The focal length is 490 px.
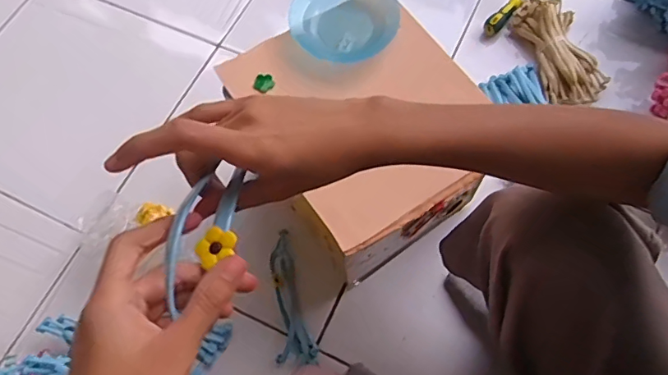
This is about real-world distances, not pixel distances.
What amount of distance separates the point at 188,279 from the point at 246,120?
9.2cm

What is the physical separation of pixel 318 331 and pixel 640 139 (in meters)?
0.51

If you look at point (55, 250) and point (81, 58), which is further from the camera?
point (81, 58)

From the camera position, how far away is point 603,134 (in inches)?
11.93

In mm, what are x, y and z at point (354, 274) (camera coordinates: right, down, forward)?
(30, 127, 720)

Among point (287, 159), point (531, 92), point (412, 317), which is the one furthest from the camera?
point (531, 92)

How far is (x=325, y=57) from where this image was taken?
597 mm

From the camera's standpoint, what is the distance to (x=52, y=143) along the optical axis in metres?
0.84

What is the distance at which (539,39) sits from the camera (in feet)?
2.70

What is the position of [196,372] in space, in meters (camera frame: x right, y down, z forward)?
(-0.187, 0.254, 0.687)

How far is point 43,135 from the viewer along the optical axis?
2.766 ft

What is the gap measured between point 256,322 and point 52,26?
0.65m

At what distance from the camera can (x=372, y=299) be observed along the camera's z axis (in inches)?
28.40

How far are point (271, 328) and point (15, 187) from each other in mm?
478

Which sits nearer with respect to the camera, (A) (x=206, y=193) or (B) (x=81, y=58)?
(A) (x=206, y=193)

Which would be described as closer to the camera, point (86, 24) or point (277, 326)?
point (277, 326)

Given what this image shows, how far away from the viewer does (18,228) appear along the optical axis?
793 mm

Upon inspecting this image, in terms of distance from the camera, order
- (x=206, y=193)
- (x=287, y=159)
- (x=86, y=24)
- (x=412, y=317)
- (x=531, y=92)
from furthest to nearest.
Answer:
(x=86, y=24), (x=531, y=92), (x=412, y=317), (x=206, y=193), (x=287, y=159)

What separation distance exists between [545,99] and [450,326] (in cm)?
39.9

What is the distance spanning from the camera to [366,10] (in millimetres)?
594

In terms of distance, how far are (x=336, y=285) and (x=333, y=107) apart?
1.517 ft

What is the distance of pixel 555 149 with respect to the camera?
307mm

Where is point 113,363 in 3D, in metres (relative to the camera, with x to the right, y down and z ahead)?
(-0.094, 0.076, 0.216)
